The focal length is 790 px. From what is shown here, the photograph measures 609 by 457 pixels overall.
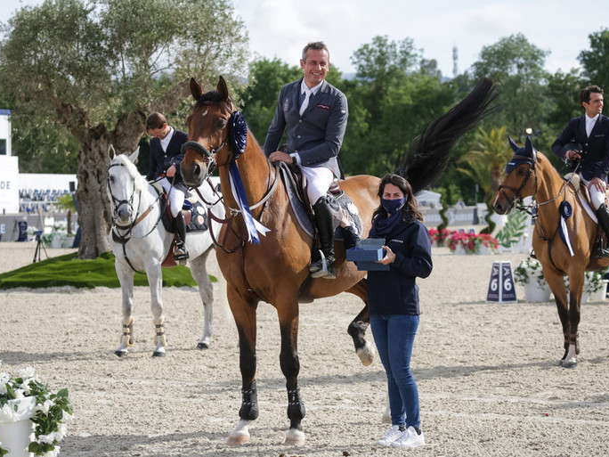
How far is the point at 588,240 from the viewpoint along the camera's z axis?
32.8 feet

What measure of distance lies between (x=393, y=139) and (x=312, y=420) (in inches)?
2511

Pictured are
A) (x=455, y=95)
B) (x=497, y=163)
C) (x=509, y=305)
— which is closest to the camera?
(x=509, y=305)

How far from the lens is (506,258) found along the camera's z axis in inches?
1043

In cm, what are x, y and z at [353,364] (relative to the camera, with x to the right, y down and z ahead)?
(58, 161, 935)

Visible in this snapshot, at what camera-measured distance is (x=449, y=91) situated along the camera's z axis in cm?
6858

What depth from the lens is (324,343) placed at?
10929 mm

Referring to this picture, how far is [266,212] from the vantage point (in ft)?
19.8

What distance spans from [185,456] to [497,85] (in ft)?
15.6

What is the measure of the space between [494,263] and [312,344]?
6732 mm

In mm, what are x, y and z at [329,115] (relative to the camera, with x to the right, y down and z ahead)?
(210, -935, 6538)

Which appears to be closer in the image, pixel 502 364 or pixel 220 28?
pixel 502 364

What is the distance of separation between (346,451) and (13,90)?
55.6 ft

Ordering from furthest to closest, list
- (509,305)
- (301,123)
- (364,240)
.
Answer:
(509,305), (301,123), (364,240)

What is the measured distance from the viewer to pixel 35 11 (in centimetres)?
1963

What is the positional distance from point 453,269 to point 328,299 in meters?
7.87

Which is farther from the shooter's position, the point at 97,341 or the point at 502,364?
the point at 97,341

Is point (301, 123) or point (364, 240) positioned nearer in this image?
point (364, 240)

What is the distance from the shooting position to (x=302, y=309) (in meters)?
14.9

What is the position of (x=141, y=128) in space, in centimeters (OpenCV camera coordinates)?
(-422, -258, 2044)

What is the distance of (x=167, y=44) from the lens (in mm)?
20246

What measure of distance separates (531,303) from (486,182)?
152 feet

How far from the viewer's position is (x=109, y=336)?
11979mm
